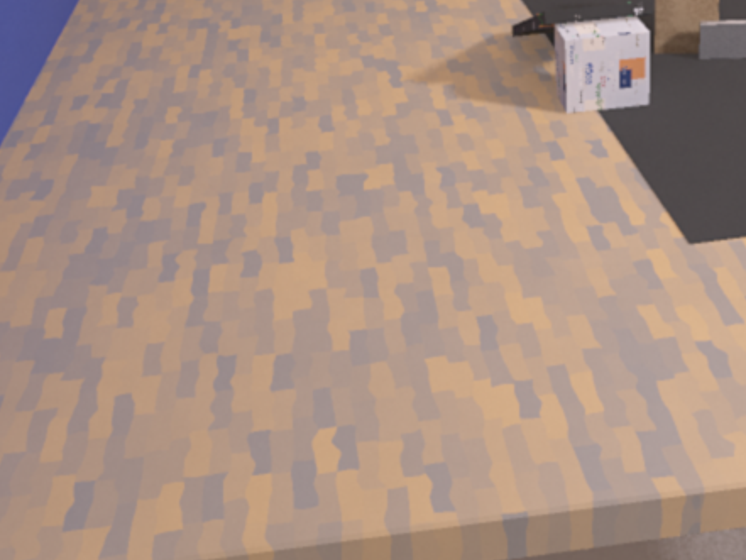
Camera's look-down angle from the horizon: 30°
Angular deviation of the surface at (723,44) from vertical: 0°
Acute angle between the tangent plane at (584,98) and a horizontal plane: 90°
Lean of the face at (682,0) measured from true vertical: 0°
